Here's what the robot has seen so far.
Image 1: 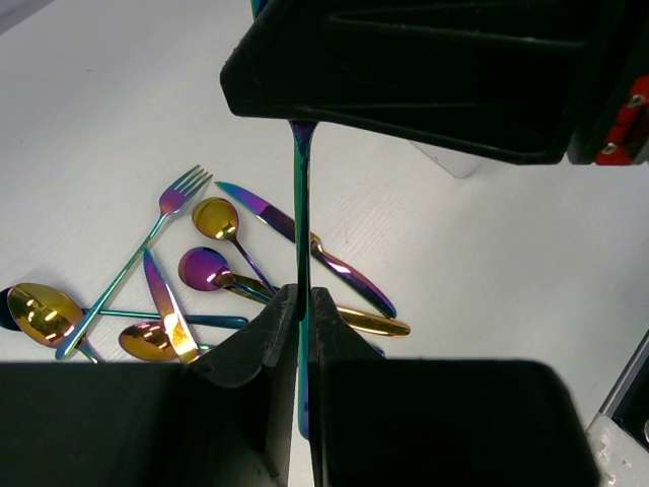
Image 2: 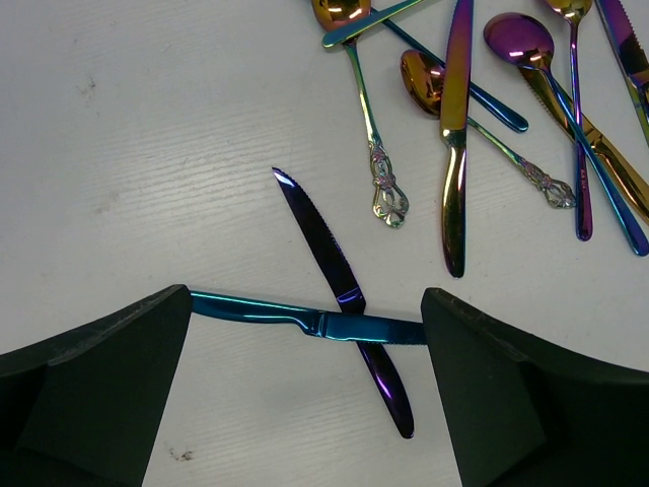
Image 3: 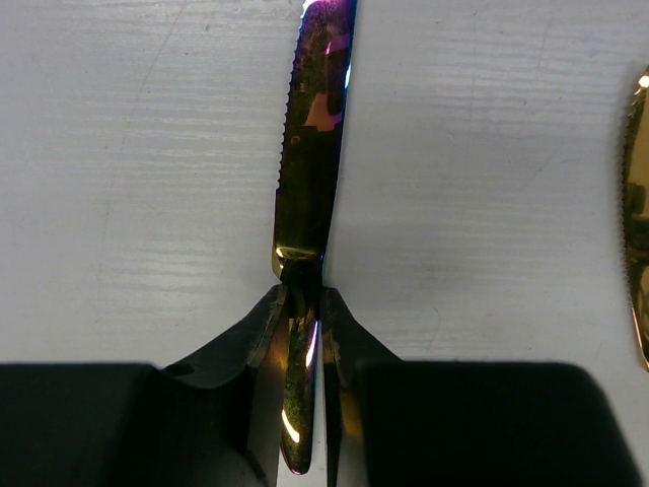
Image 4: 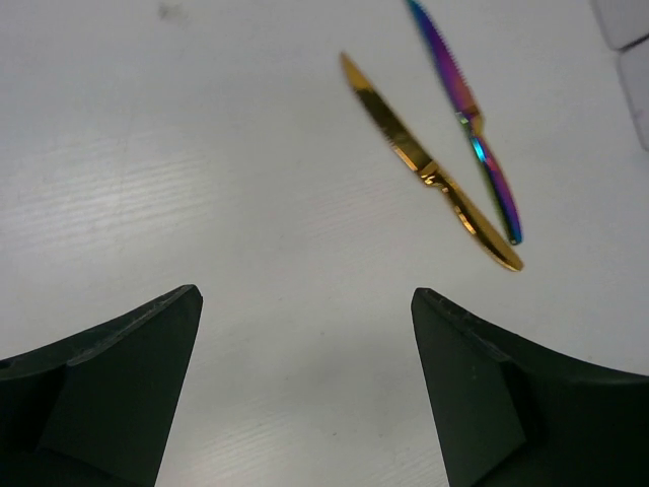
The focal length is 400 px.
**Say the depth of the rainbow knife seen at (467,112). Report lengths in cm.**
31 centimetres

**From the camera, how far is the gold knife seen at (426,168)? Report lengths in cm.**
30 centimetres

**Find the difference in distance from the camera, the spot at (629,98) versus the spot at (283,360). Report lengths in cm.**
7 centimetres

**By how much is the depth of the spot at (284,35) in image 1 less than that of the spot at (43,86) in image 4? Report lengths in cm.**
17 centimetres

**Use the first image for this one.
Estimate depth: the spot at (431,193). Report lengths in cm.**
41 centimetres

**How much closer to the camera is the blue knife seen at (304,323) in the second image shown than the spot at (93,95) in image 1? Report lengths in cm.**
12 centimetres

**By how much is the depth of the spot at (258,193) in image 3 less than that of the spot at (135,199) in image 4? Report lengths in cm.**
12 centimetres

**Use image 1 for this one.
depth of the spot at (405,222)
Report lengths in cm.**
40 centimetres

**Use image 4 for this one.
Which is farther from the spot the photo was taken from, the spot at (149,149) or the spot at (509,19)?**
the spot at (509,19)

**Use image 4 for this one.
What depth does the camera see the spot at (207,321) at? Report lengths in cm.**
27 centimetres

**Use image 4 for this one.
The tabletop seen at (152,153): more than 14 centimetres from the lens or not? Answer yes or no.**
yes

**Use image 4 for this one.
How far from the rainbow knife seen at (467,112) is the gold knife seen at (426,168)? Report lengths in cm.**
6 centimetres

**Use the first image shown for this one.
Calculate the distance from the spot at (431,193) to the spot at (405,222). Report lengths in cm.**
4 centimetres

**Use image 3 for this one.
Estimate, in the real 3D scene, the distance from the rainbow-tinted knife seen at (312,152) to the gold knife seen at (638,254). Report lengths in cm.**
12 centimetres

